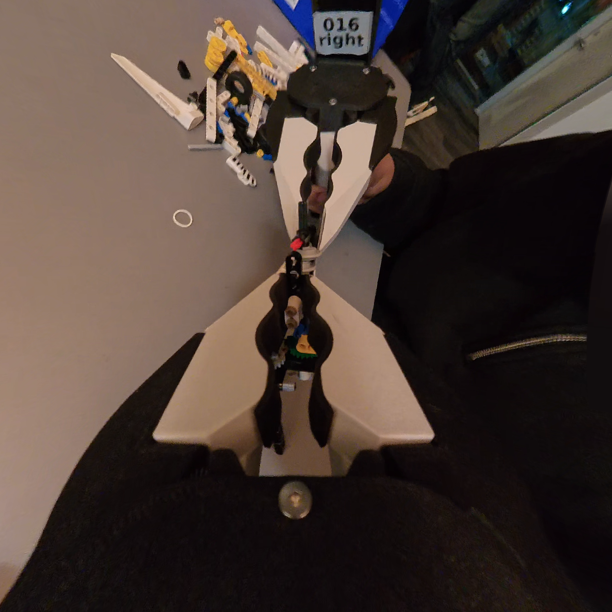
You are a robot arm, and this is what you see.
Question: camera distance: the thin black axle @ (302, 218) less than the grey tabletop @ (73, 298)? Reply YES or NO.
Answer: YES

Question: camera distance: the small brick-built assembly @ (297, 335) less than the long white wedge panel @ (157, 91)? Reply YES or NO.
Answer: YES

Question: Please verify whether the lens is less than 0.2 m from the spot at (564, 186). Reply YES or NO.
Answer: NO

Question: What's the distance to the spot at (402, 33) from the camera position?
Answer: 184.3 cm

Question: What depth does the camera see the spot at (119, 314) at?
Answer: 21.4 cm

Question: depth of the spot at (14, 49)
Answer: 21.6 cm

